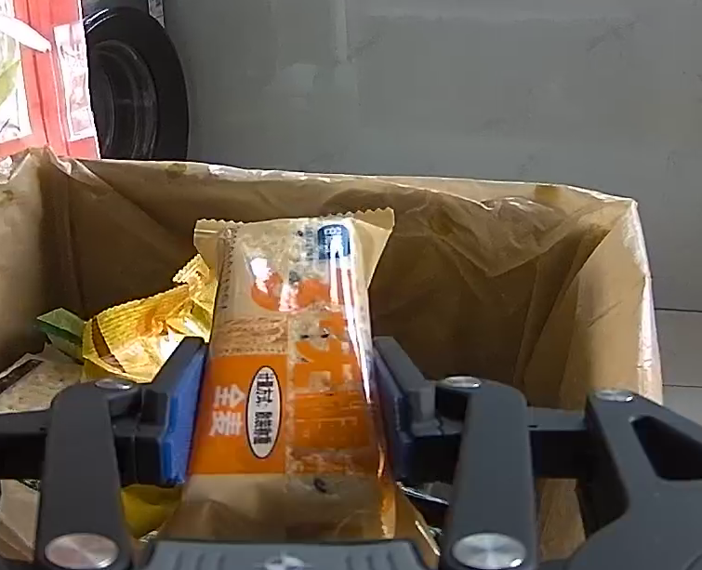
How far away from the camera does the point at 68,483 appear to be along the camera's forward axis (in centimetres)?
6.9

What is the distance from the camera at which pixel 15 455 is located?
85mm

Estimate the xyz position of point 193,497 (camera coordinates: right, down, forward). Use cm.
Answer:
(-2.5, 3.5, 10.7)

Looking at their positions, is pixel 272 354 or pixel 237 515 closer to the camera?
pixel 237 515

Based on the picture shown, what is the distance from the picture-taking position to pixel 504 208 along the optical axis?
0.280 meters

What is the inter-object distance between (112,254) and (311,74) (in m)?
1.141

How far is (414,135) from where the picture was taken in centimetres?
142.1

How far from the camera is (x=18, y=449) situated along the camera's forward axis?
85 millimetres

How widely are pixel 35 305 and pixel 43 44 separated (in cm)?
50.2

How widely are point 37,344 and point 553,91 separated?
1.195m

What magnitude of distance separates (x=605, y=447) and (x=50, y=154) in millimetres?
336

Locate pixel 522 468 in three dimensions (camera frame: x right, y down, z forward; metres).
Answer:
(0.020, 0.022, 0.077)

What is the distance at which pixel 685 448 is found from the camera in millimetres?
80

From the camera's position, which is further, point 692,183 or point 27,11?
point 692,183

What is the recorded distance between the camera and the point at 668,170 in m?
1.332

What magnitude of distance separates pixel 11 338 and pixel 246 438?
26.6 centimetres

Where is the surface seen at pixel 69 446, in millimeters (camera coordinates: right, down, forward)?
(-33, 20, 77)

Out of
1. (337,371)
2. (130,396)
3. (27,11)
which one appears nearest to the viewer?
(130,396)

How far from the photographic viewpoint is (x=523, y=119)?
1.352 metres

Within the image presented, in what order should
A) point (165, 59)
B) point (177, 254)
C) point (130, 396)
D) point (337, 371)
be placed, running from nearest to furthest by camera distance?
point (130, 396) → point (337, 371) → point (177, 254) → point (165, 59)

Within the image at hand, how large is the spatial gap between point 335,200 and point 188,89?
4.189 feet

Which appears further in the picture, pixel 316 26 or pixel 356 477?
pixel 316 26

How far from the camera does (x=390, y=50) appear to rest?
52.95 inches
